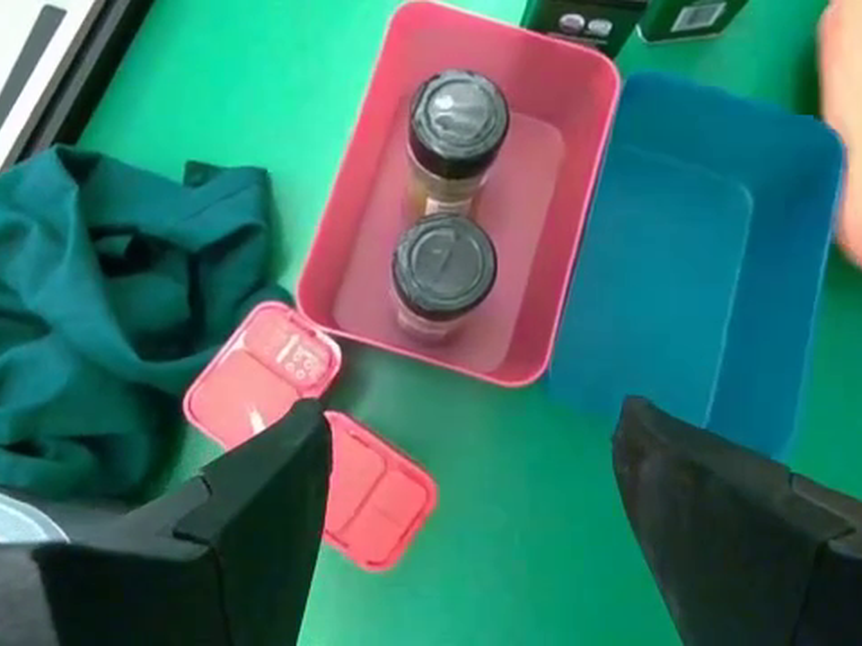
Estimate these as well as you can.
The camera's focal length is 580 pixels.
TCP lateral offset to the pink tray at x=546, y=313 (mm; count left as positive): -57
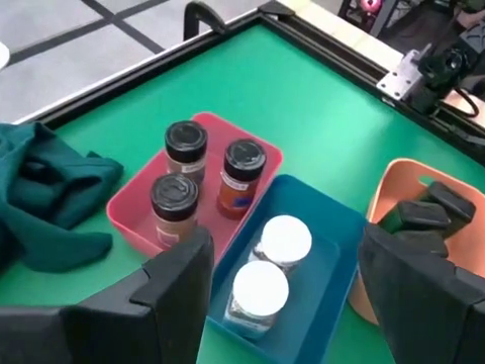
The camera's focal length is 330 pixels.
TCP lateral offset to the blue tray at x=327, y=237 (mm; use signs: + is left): -84
